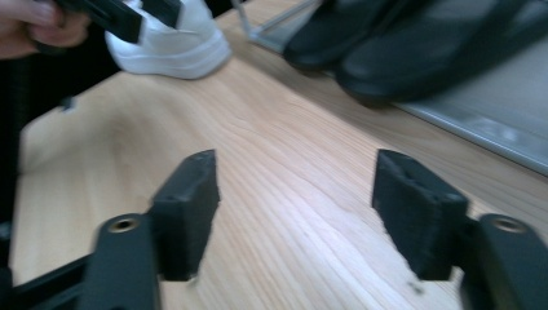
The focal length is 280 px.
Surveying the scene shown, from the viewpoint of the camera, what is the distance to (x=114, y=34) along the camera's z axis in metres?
0.20

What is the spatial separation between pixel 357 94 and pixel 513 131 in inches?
4.49

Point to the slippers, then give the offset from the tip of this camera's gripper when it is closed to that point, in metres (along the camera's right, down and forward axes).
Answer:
(414, 44), offset (0.117, -0.105, 0.138)

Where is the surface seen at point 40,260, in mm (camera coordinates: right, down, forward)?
(-208, 95, 250)

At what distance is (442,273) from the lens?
73 millimetres

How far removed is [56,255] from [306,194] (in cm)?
22.9

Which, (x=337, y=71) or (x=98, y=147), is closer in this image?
(x=337, y=71)

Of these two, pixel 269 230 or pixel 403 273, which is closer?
pixel 403 273

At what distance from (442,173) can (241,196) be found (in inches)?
6.06

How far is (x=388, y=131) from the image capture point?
0.24m

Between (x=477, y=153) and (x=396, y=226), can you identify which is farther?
(x=477, y=153)

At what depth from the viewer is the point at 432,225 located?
0.07 m

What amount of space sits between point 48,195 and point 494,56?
46.0 cm

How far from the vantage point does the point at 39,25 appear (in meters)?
0.23

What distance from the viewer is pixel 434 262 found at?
0.07 metres

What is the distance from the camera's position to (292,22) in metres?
0.42

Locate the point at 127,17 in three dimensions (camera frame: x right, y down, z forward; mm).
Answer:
(-102, -96, 195)

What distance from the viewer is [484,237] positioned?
0.208 feet
